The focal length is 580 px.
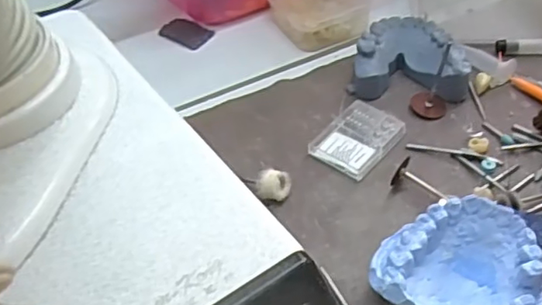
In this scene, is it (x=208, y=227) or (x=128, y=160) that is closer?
(x=208, y=227)

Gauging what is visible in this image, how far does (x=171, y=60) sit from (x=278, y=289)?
22.9 cm

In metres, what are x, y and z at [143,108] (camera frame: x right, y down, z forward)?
(-0.049, -0.017, 0.242)

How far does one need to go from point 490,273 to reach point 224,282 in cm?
11.8

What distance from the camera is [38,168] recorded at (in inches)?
8.43

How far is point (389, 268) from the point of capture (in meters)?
0.229

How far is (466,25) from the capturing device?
0.374 metres

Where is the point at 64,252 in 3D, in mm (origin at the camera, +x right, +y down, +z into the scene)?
(-64, 32, 196)

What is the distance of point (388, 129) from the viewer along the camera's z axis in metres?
0.310

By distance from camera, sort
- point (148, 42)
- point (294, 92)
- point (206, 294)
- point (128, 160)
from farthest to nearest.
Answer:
point (148, 42) → point (294, 92) → point (128, 160) → point (206, 294)

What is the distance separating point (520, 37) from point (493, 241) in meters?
0.173

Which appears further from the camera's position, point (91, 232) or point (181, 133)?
point (181, 133)

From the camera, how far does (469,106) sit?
32.3 centimetres

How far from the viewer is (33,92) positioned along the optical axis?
22.3 centimetres

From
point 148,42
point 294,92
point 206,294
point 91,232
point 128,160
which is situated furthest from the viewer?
point 148,42

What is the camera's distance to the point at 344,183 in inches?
11.52

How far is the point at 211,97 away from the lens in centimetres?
34.9

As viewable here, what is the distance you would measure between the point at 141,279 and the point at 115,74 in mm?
103

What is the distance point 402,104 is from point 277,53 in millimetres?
92

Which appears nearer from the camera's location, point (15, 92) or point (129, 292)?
point (129, 292)

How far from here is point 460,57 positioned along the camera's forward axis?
1.041 ft

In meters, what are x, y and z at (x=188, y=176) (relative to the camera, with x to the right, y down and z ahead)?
(-0.028, 0.009, 0.213)

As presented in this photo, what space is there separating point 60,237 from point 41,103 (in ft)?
0.170
